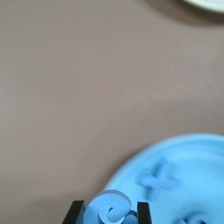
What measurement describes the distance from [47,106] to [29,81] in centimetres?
2.8

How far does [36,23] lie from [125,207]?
183mm

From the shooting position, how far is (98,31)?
244 mm

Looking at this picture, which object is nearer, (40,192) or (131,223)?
(131,223)

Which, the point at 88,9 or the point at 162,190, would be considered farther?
the point at 88,9

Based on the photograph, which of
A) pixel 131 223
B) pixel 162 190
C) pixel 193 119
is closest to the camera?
pixel 131 223

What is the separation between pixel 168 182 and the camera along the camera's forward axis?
0.223m

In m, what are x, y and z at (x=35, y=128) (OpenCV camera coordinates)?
(-0.069, 0.015, 0.233)

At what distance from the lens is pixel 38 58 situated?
0.238 m

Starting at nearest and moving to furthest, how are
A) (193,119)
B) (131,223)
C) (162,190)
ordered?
(131,223)
(162,190)
(193,119)

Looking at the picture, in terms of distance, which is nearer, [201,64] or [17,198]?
[17,198]

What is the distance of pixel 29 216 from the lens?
0.743 ft

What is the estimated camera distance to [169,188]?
0.223 m

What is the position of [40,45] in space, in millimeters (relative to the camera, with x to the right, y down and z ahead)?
(-65, -61, 240)

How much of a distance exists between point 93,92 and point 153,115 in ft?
0.197

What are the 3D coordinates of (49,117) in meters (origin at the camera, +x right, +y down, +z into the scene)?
(-0.056, 0.006, 0.235)

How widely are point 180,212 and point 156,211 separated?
2.3 cm

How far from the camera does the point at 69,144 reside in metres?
0.234

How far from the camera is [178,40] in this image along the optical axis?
248 millimetres

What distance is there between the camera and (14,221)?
225 mm

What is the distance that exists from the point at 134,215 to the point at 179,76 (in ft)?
0.481

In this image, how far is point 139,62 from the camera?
0.801 feet

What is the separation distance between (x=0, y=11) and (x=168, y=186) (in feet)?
0.719
